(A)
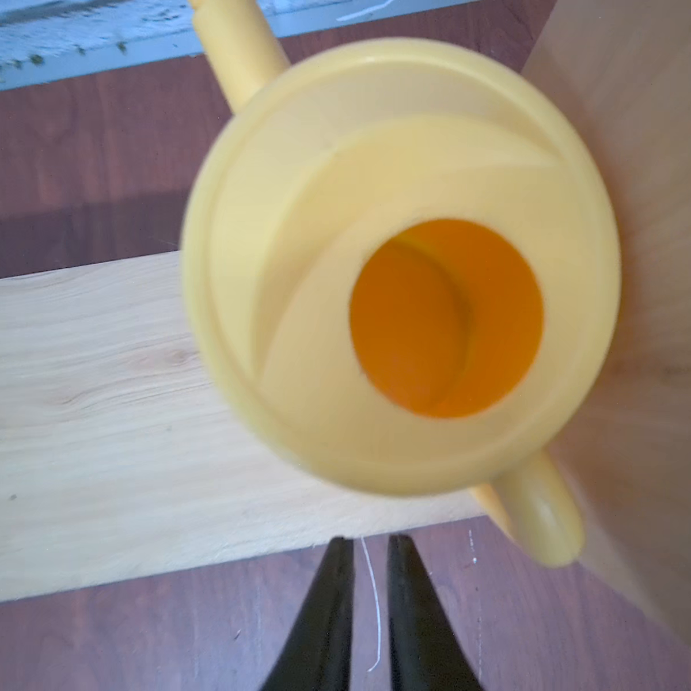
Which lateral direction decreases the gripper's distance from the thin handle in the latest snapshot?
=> left
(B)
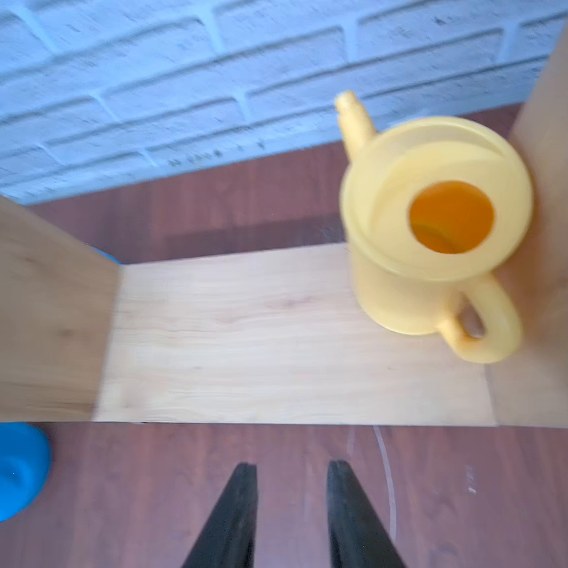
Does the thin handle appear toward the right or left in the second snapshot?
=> right
